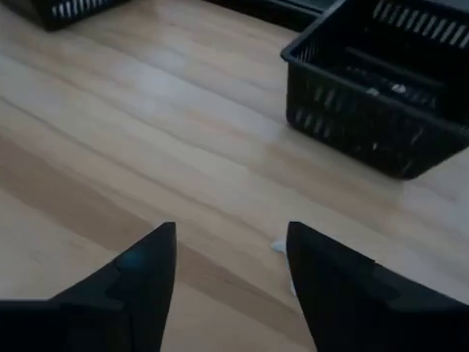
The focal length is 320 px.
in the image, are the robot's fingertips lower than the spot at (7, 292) no
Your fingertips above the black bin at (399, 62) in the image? no
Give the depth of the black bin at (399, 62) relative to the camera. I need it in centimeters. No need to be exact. 27 centimetres
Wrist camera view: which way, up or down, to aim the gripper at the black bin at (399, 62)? up
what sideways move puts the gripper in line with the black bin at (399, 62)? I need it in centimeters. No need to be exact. right 16 centimetres
